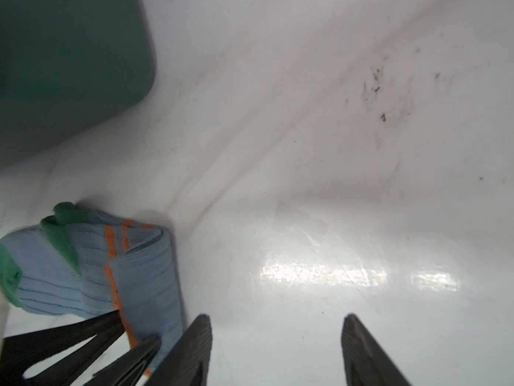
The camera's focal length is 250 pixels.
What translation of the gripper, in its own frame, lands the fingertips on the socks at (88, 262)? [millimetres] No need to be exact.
148 to the left, 52 down and 93 forward
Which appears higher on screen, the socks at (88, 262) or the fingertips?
The socks at (88, 262).
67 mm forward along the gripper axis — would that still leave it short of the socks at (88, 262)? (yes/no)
Yes.
